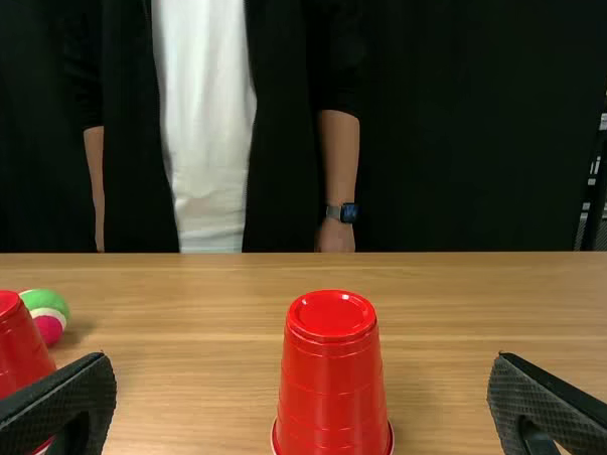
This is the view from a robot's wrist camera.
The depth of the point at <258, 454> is 29 cm.
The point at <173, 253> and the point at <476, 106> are 65 cm apart.
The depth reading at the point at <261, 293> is 52 cm.
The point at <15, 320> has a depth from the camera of 29 cm.
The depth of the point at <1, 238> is 76 cm.
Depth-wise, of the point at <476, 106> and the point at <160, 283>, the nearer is the point at <160, 283>.
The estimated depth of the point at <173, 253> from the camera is 69 cm.
